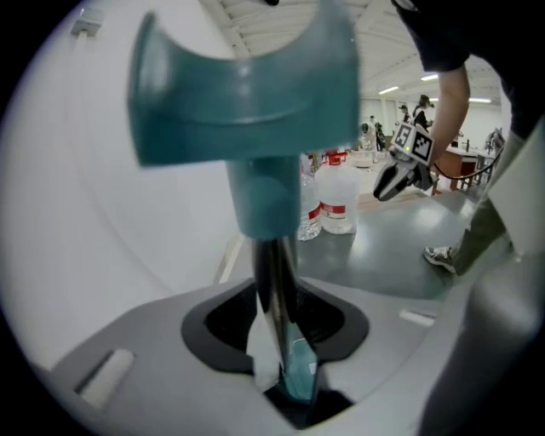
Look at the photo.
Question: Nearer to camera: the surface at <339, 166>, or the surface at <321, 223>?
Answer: the surface at <339, 166>

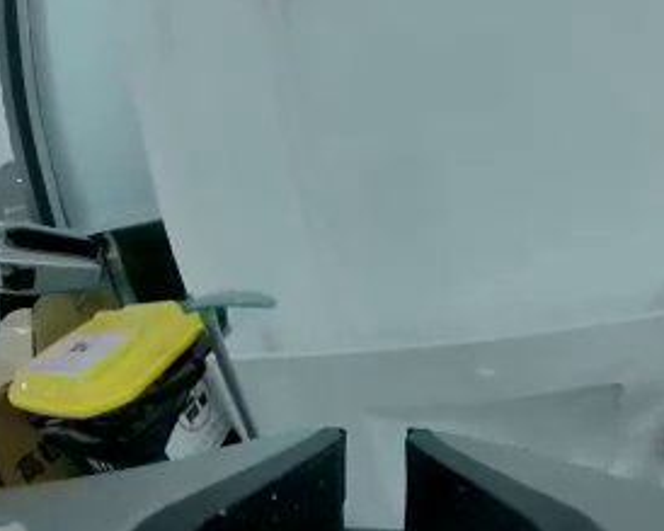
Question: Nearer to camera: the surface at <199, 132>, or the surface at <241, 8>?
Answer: the surface at <241, 8>

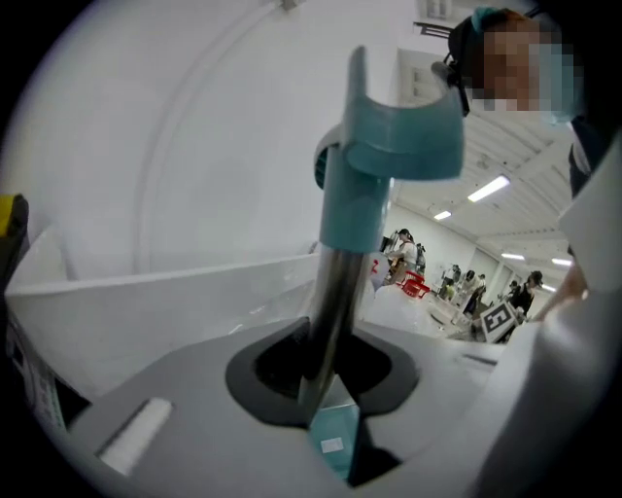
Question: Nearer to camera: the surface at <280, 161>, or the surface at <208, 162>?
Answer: the surface at <208, 162>

